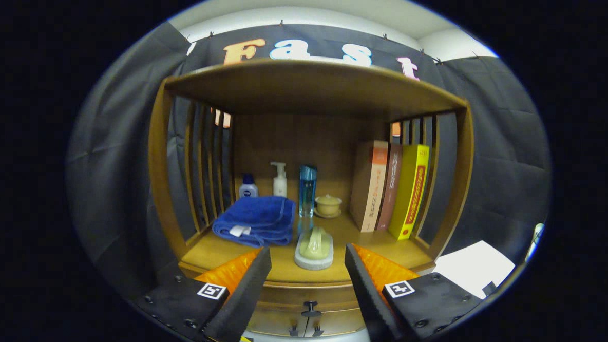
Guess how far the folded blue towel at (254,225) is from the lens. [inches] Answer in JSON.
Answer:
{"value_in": 14}
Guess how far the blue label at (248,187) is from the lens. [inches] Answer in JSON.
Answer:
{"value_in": 21}
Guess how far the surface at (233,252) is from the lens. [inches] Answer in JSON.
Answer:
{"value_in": 12}
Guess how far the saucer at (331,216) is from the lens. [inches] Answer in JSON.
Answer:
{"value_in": 20}
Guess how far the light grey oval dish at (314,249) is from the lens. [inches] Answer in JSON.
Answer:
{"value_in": 11}
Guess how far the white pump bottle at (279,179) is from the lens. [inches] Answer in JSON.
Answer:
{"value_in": 21}
